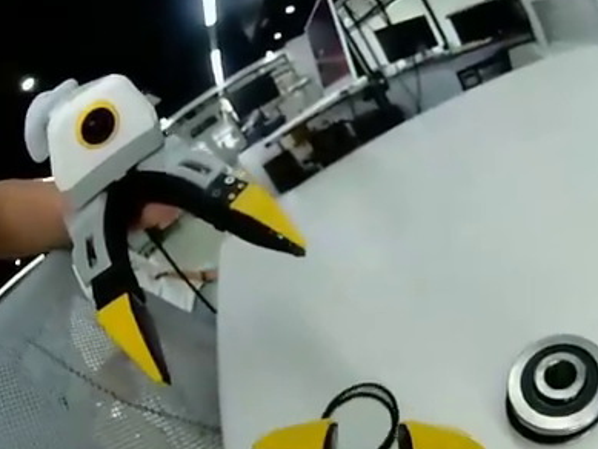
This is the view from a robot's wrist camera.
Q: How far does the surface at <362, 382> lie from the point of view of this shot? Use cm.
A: About 15.7 cm.
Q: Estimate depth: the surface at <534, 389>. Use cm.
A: The depth is 8.1 cm.
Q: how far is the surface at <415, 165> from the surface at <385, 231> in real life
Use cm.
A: Close to 14.3 cm.
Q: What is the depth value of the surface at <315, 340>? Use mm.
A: I'd estimate 208 mm.
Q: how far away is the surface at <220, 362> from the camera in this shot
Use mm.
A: About 253 mm.
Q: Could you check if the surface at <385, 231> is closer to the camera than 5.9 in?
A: no
